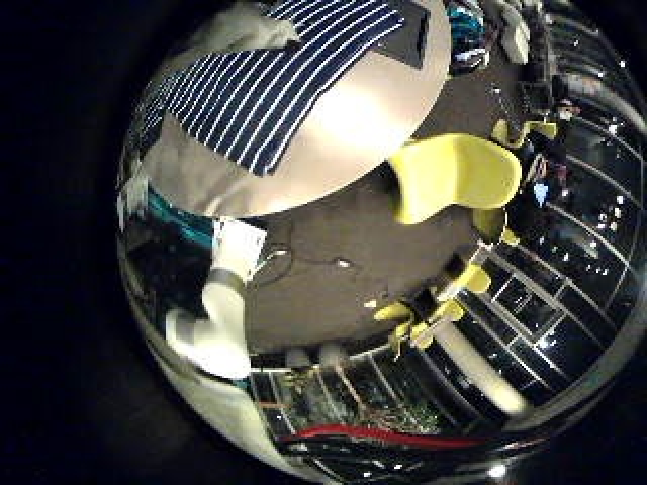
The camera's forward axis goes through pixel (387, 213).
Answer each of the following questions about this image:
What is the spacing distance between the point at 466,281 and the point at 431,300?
2.422 ft

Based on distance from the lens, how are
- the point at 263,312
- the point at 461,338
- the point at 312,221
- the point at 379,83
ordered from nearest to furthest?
the point at 379,83, the point at 312,221, the point at 263,312, the point at 461,338

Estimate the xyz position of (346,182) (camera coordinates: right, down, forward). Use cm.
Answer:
(-9.2, -6.8, 32.5)

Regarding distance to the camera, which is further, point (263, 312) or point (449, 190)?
point (263, 312)

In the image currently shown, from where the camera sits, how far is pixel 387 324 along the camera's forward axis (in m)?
2.683

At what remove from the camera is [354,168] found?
1.055 ft

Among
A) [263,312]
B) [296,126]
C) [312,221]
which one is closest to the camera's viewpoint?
[296,126]

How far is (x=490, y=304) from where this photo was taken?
2.605 metres

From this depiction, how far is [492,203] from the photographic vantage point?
32.24 inches

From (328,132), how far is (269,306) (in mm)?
1904

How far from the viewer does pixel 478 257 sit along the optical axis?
10.073ft

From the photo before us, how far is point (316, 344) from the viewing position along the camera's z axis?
1.943m

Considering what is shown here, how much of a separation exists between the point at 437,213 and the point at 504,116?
1846 mm

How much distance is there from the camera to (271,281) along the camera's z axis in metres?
0.430

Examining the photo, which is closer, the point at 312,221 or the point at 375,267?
the point at 312,221

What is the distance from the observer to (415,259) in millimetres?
2000

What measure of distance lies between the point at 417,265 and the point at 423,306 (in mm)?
1225

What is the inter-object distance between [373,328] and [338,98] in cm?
332.7

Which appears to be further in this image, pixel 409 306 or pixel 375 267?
pixel 409 306

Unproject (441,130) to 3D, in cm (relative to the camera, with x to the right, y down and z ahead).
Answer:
(50.2, -78.4, 127.4)

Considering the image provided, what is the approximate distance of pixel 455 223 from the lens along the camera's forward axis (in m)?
2.111

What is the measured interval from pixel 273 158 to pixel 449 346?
391.7cm

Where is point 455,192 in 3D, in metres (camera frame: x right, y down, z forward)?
(0.477, -0.146, 1.015)
